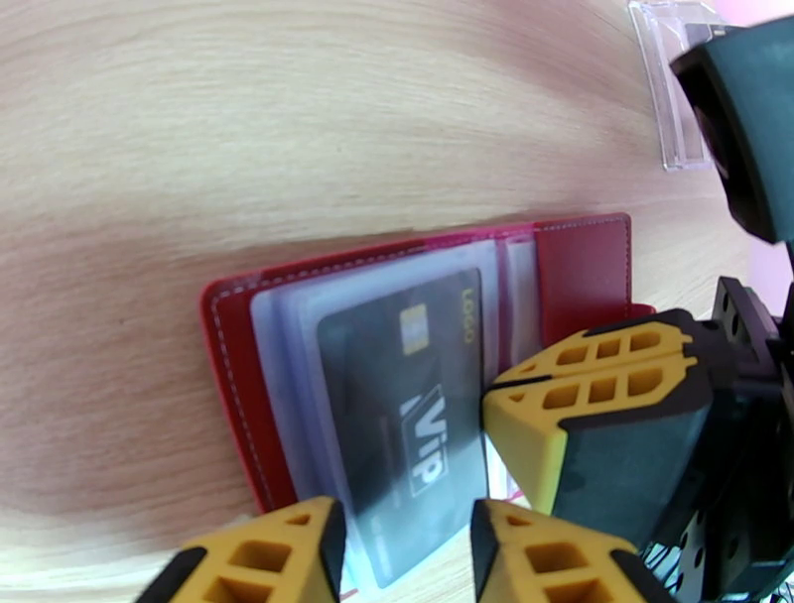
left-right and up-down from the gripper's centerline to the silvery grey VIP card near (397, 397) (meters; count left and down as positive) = (+0.003, -0.018)
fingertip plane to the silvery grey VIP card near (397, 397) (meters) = 0.023
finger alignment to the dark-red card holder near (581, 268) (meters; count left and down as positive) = (-0.064, -0.032)
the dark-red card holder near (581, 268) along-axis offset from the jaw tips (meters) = 0.075
